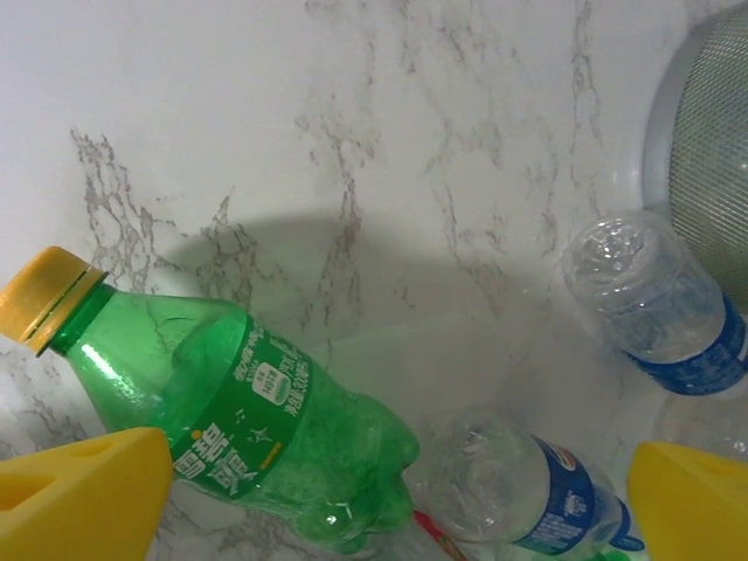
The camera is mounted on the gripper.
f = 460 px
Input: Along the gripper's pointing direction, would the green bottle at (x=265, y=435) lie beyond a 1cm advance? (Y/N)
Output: Y
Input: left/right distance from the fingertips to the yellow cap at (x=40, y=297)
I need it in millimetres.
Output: 93mm left, roughly.
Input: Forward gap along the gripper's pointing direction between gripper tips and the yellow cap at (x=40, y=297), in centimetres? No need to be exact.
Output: Roughly 4cm ahead of the tips.
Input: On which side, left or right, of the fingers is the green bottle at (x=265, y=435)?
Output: Looks like left.
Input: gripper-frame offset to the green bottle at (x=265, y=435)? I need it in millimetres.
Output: You'd move 34mm left, 36mm down and 27mm forward.
